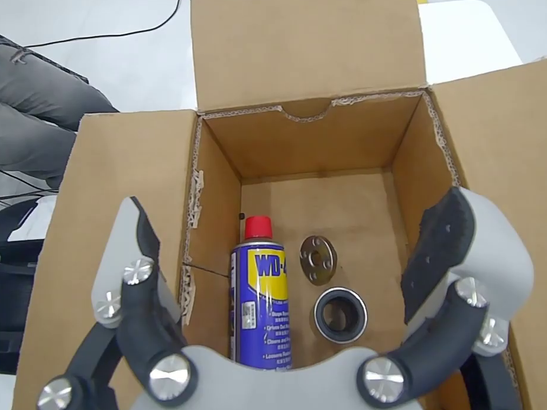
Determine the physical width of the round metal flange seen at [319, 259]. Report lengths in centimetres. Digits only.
5
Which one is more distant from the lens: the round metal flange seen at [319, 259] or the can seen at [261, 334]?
round metal flange
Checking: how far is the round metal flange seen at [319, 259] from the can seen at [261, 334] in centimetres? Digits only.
11
